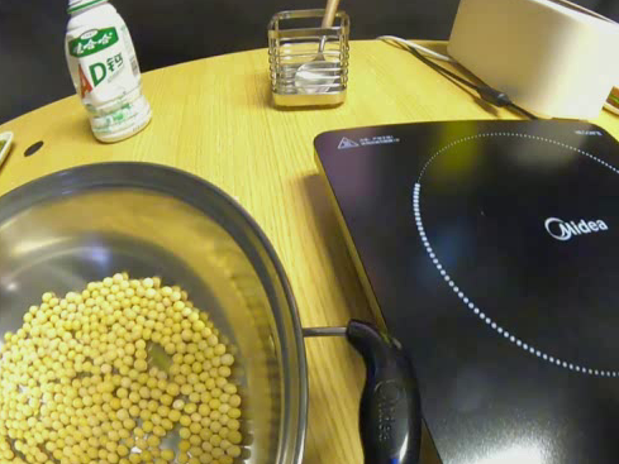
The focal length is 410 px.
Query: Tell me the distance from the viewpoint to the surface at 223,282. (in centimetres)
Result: 20.6 cm
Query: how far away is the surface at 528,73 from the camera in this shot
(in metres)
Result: 0.349 m
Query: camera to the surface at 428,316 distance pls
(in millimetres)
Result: 169 mm
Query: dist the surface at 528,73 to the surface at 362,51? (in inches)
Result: 10.4 in
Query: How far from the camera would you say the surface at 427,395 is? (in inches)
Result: 5.6 in
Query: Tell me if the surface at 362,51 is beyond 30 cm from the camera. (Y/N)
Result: Y
